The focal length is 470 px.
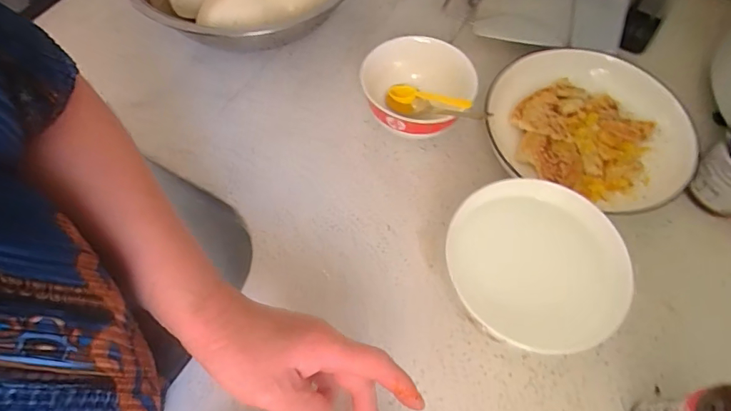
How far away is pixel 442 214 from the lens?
46.3 centimetres

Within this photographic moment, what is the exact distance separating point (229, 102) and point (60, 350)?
1.190 feet

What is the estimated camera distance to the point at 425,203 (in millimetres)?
469

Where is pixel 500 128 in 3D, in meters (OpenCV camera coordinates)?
(0.145, -0.083, 0.505)

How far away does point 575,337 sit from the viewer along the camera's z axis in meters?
0.34

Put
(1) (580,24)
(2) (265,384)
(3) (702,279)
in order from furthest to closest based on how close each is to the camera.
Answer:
(1) (580,24) → (3) (702,279) → (2) (265,384)

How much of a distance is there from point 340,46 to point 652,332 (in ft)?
1.46

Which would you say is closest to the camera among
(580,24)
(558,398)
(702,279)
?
(558,398)

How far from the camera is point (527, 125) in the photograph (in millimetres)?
492

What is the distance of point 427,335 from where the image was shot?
0.40 m

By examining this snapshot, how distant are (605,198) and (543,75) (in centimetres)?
15.3

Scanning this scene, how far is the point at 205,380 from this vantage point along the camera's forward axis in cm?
38.5

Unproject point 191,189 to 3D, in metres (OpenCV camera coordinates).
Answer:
(-0.174, -0.016, 0.472)

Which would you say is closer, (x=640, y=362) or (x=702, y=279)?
(x=640, y=362)

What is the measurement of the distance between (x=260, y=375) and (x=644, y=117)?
1.538ft

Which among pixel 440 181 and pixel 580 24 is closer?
pixel 440 181

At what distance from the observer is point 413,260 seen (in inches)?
17.19

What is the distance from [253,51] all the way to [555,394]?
0.47 metres

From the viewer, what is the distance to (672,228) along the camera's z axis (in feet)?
1.53

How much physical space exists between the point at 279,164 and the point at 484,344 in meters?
0.27

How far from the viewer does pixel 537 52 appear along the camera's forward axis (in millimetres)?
517

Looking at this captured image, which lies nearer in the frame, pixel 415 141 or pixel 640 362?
pixel 640 362

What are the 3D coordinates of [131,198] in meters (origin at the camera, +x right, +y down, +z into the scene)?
(-0.141, -0.005, 0.283)
